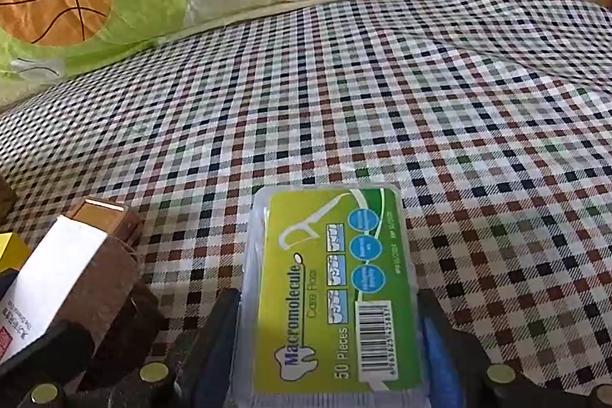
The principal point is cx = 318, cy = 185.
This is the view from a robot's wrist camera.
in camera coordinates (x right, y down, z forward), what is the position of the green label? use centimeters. [0.3, 3.2, 10.1]
